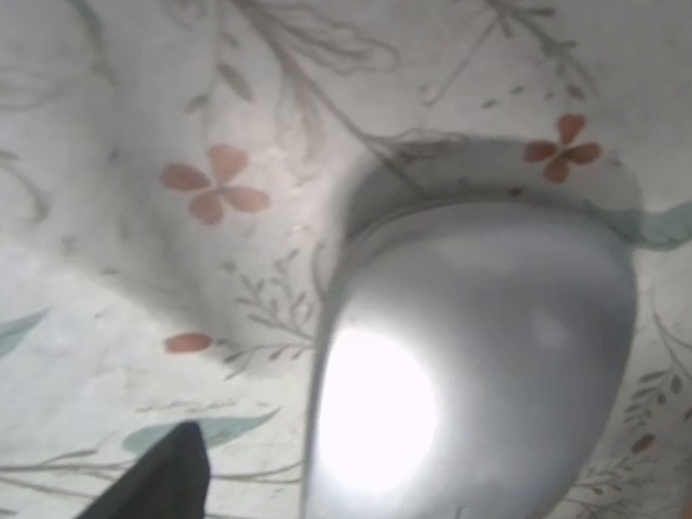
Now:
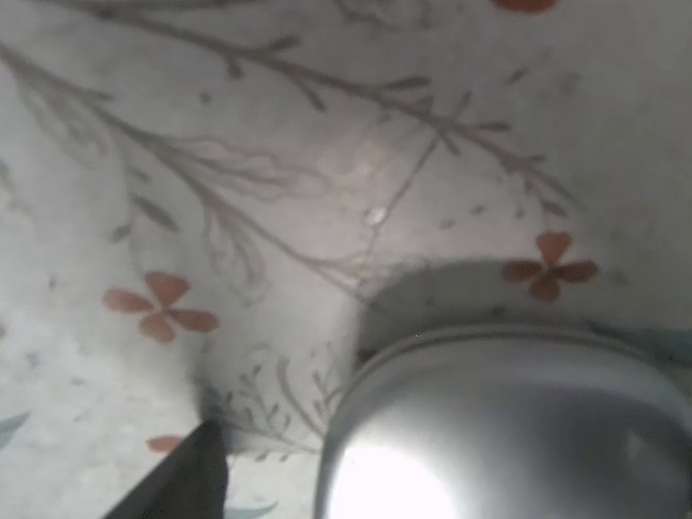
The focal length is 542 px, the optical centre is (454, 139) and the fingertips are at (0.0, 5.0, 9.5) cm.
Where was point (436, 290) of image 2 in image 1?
[469, 169]
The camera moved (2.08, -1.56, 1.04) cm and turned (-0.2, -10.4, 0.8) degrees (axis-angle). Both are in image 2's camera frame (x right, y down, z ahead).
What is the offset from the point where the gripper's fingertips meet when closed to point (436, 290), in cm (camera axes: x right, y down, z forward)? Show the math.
Match in image 1: (469, 169)
Lens distortion: small
Without the rotation = (469, 169) rotated by (0.2, 10.4, -0.8) degrees = (569, 167)
Parallax in x = 569 - 436 = 133 px
Pixels from centre = 569 - 454 = 115 px
Depth = (focal length × move right - pixels from centre × move ahead) / parallax = (542 × 2.08 - 115 × 1.04) / 133 = (1127.36 - 119.6) / 133 = 1007.76 / 133 = 7.6 cm
Right of the camera = (x - centre x) × depth / focal length = (436 - 454) × 7.6 / 542 = -0.3 cm
Down from the camera = (y - centre y) × depth / focal length = (290 - 139) × 7.6 / 542 = 2.1 cm
From the fingertips = (right, down, depth) - fingertips = (-0.3, 2.1, 7.6) - (0.0, 5.0, 9.5) = (-0.3, -2.9, -1.9) cm
Is that point where the fingertips would close? no
